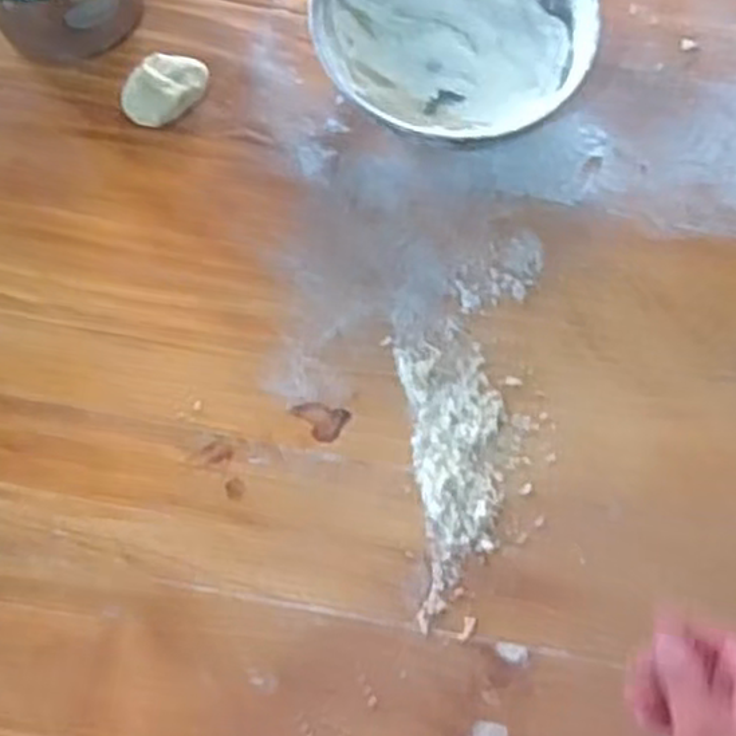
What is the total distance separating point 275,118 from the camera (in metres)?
0.738

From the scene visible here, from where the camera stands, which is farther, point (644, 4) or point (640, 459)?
point (644, 4)

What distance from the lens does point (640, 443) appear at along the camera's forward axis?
2.168 ft

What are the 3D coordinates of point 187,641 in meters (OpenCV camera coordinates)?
(-0.113, 0.171, 0.618)

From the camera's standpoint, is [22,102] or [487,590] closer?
[487,590]

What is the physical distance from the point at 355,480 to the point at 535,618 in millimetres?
146

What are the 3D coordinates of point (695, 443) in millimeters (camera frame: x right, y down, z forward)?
(226, 52, 665)

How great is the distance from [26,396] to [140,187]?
17.3 centimetres

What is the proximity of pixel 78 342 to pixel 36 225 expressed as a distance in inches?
3.78

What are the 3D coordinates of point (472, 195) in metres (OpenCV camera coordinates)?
(0.078, -0.128, 0.715)

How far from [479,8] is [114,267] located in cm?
34.4

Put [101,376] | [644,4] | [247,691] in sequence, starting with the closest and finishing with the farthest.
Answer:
[247,691] < [101,376] < [644,4]

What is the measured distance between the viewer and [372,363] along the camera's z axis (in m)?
0.671

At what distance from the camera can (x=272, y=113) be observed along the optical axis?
740 mm

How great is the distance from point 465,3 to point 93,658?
543 millimetres

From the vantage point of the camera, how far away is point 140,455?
2.148ft

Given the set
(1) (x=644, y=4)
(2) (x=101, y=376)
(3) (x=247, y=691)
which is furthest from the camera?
(1) (x=644, y=4)

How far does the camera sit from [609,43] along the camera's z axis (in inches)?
29.43

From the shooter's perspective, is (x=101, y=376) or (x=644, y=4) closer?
(x=101, y=376)

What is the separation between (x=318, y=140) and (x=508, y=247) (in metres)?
0.166

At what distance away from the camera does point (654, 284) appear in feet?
2.268

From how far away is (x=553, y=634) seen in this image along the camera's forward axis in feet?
2.044

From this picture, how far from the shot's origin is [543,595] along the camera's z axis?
62.9cm
